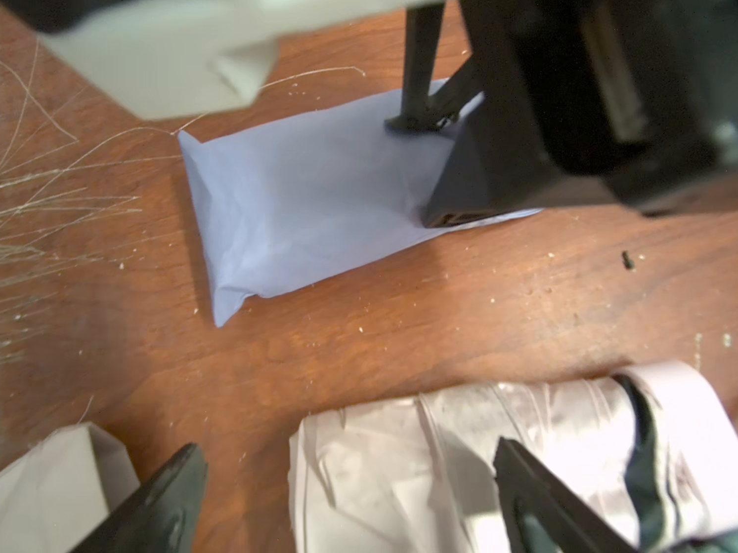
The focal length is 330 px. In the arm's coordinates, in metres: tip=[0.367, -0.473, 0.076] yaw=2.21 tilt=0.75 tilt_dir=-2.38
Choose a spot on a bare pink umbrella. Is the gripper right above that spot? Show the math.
Bare pink umbrella: pixel (476, 463)
Where the gripper would land: (359, 440)
Error right in the image ~ 0.038 m
Error up in the image ~ -0.006 m
Image right, in the arm's axes = (cos(yaw), sin(yaw)) = (cos(2.21), sin(2.21)) = (-0.597, 0.803)
Image up, in the arm's axes = (-sin(yaw), cos(yaw)) = (-0.803, -0.597)
Move = error right * image right + error up * image up = 0.038 * (-0.597, 0.803) + (-0.006) * (-0.803, -0.597) = (-0.018, 0.034) m
Goal = tip + move = (0.367, -0.473) + (-0.018, 0.034) = (0.349, -0.439) m
Distance to move = sqrt((-0.018)**2 + 0.034**2) = 0.038 m
Lined up (within 0.02 m)? 0.038 >= 0.02, so no
